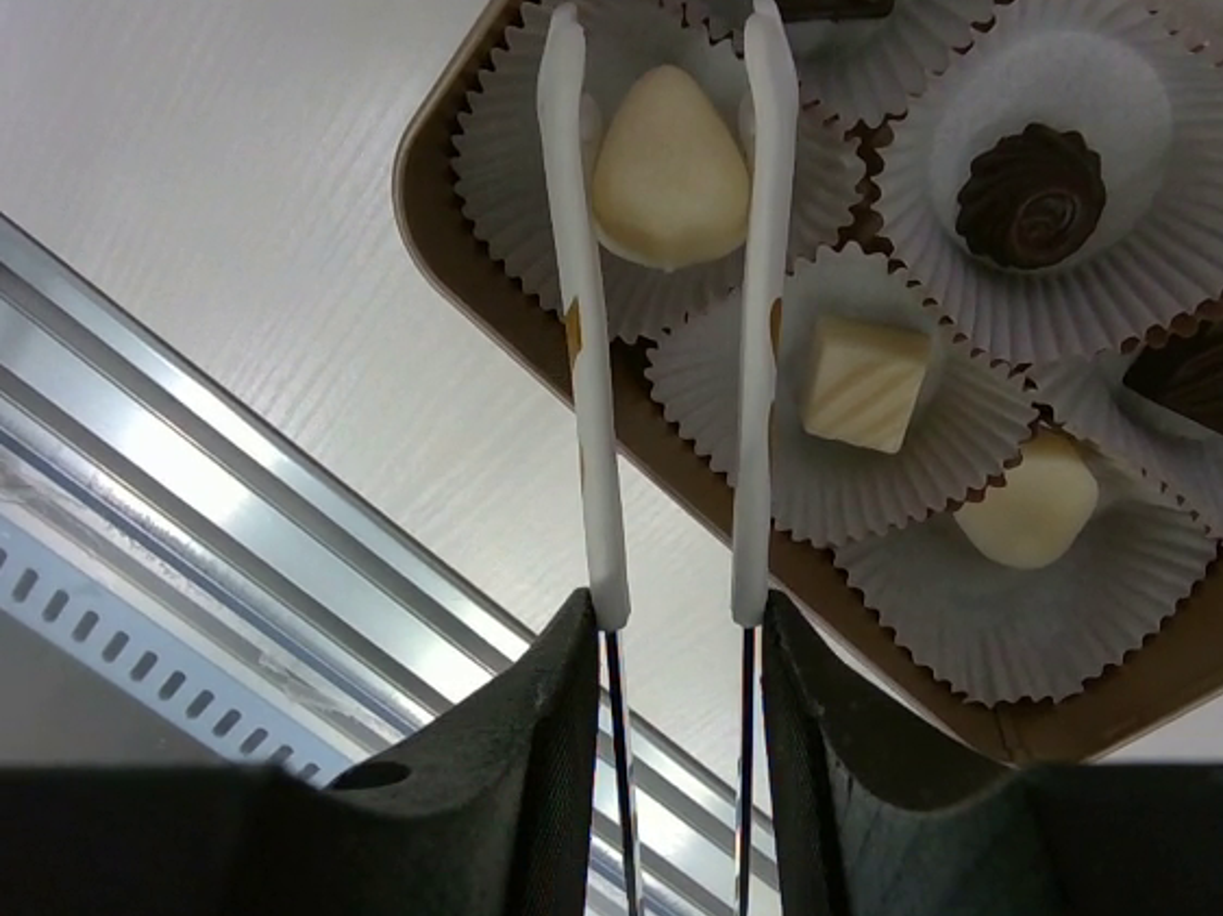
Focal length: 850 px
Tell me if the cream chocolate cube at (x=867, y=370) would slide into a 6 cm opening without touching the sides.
yes
